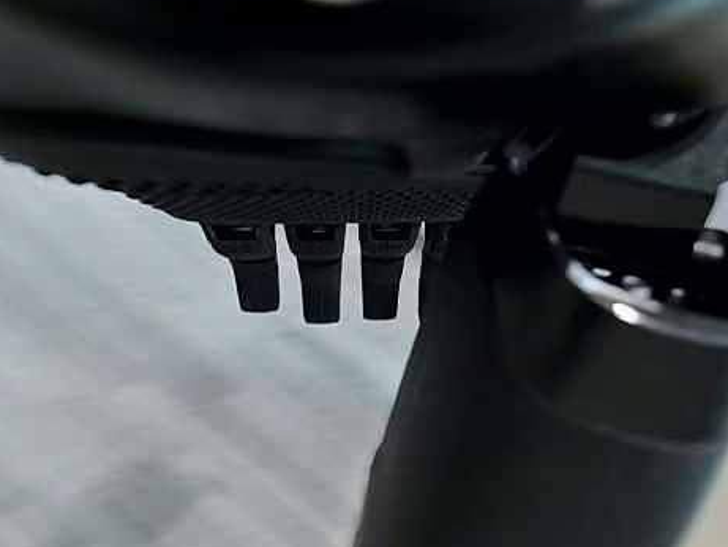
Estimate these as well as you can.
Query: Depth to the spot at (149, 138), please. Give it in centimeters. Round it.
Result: Around 6 centimeters
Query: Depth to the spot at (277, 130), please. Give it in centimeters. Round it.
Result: Around 6 centimeters
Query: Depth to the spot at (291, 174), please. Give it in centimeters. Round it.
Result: Around 7 centimeters
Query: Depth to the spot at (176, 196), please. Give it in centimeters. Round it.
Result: Around 8 centimeters
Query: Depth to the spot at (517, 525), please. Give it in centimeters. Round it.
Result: Around 6 centimeters
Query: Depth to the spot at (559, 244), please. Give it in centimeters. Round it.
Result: Around 6 centimeters
